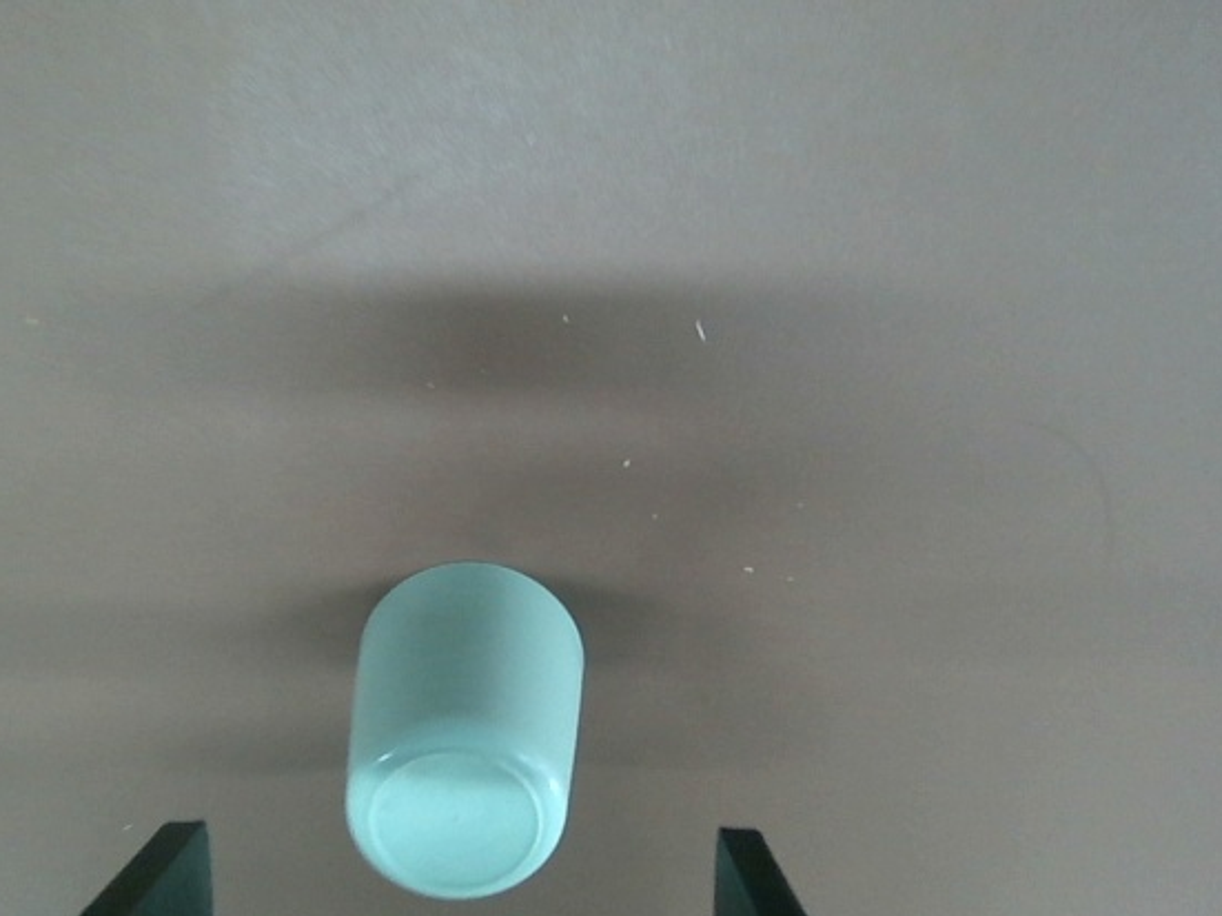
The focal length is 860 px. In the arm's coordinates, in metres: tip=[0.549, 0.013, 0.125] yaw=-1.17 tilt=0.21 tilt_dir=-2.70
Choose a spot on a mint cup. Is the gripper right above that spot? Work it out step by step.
Mint cup: at (464, 730)
Going straight down, the gripper lands at: (482, 688)
Error right in the picture ≈ -0.004 m
Error up in the picture ≈ -0.004 m
Picture right, in the arm's axes = (cos(yaw), sin(yaw)) = (cos(-1.17), sin(-1.17)) = (0.390, -0.921)
Picture up, in the arm's axes = (-sin(yaw), cos(yaw)) = (0.921, 0.390)
Move = error right · picture right + error up · picture up = -0.004 · (0.390, -0.921) + (-0.004) · (0.921, 0.390) = (-0.005, 0.002) m
Target = tip + move = (0.549, 0.013) + (-0.005, 0.002) = (0.544, 0.015) m
Distance to move = √((-0.005)² + 0.002²) = 0.005 m
Lined up (within 0.02 m)? 0.005 < 0.02, so yes
